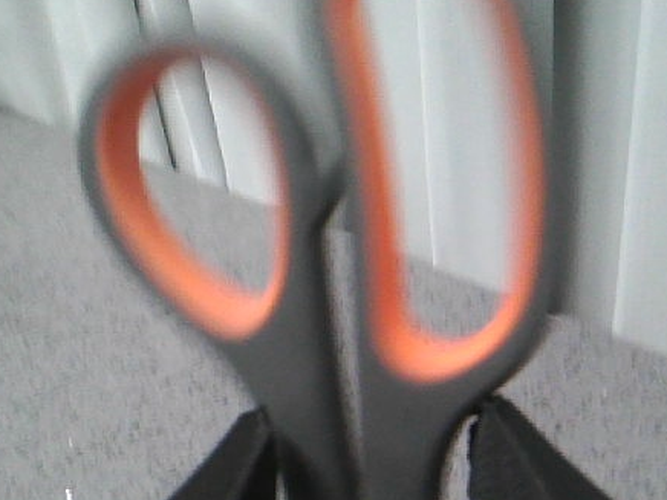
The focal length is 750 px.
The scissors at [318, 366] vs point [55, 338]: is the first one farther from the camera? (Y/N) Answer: N.
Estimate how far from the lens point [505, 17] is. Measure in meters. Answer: Maybe 0.115 m.
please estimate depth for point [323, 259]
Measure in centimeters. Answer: It's about 10.4 cm away.
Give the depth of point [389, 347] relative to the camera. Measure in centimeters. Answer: The camera is 10.7 cm from point [389, 347].
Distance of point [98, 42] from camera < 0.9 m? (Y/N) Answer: Y.
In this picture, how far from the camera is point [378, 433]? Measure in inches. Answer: Maybe 4.4 in.
